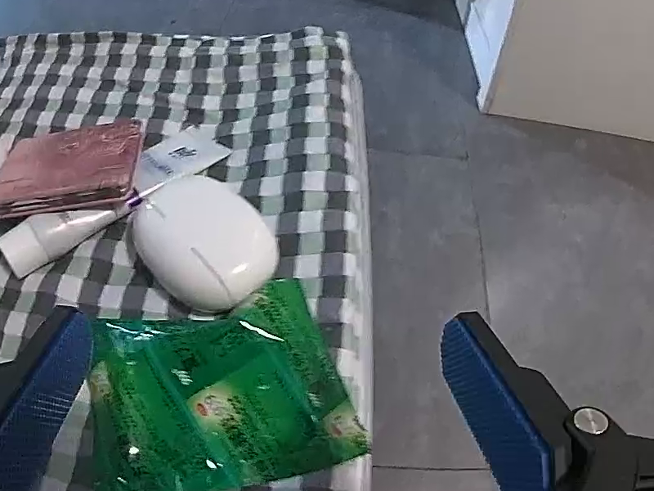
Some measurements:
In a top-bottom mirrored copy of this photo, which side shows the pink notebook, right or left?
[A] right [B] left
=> B
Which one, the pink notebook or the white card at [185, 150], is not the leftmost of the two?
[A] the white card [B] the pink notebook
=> A
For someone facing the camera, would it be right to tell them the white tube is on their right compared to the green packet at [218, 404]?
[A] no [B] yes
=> B
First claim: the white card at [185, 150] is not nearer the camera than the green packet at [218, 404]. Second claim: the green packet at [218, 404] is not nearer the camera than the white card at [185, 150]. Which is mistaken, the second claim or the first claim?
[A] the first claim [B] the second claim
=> B
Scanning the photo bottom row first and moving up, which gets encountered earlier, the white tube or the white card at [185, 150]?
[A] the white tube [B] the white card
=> A
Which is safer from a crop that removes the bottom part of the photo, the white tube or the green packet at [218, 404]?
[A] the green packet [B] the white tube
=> B
